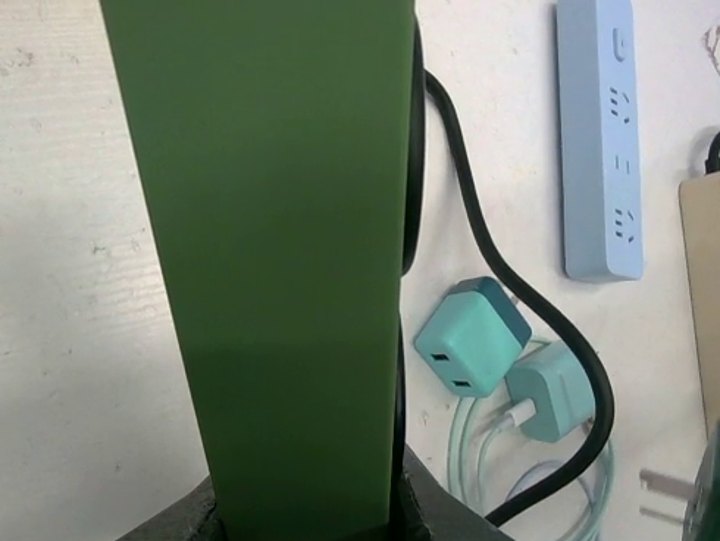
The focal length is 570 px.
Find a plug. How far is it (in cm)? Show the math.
Position in the image: (475, 332)
Edges: (441, 380), (506, 294)
Size in the image = sqrt((506 - 441)^2 + (380 - 294)^2) = 108 px
True size ≈ 5.1 cm
Depth = focal length * true size / size in the image = 570 * 5.1 / 108 = 26.9 cm
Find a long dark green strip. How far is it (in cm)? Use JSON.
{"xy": [266, 105], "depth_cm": 5.6}
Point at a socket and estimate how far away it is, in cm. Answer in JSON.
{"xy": [603, 210], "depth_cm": 31.2}
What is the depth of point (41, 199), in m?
0.193
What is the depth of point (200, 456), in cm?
21.8
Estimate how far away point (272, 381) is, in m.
0.077
